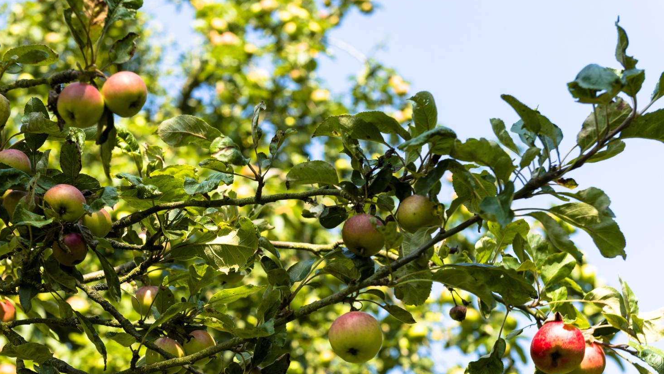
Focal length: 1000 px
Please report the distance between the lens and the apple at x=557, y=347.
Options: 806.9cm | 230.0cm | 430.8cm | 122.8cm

122.8cm

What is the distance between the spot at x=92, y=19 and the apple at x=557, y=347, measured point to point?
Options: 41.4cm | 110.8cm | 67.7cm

67.7cm

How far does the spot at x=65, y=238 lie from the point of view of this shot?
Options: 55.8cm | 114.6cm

114.6cm

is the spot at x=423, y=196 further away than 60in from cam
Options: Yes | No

No

